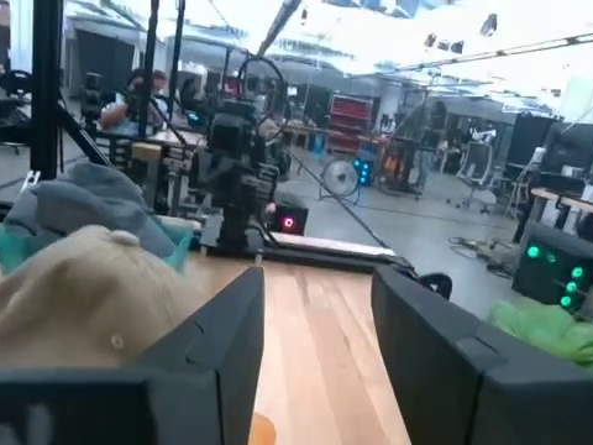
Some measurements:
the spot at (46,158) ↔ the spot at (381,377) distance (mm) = 664
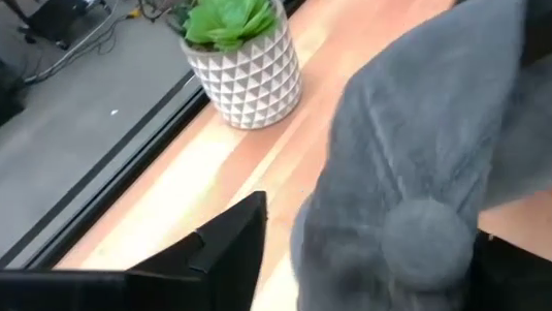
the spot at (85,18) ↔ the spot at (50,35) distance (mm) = 433
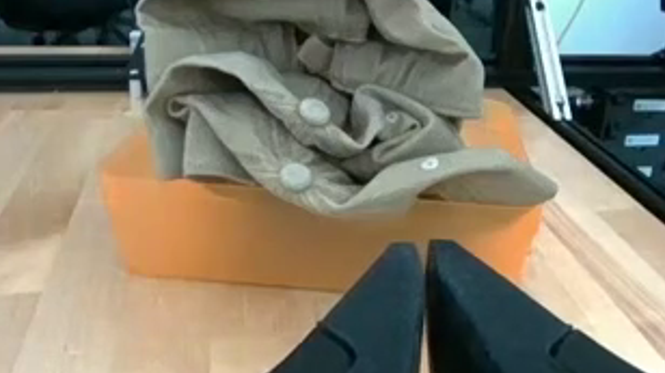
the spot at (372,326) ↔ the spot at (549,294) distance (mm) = 373
